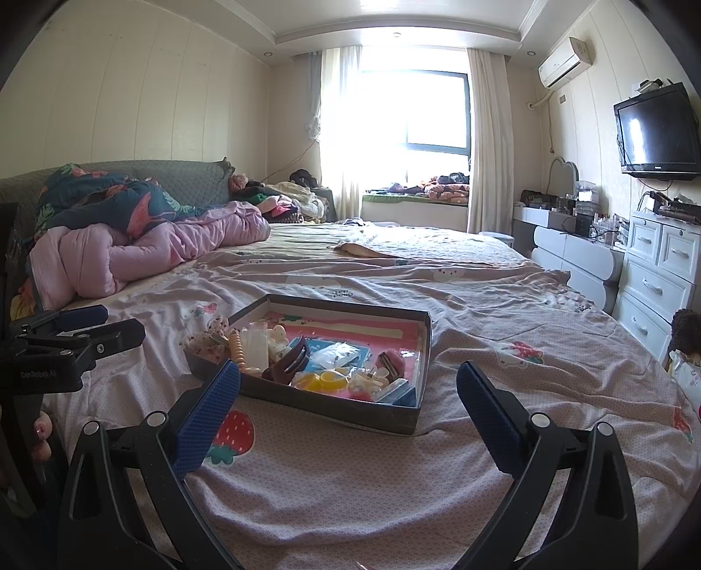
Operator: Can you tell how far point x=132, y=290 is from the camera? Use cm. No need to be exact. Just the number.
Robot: 64
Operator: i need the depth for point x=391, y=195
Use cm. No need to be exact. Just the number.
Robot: 286
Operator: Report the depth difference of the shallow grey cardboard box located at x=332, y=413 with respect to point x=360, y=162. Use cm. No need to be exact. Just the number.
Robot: -254
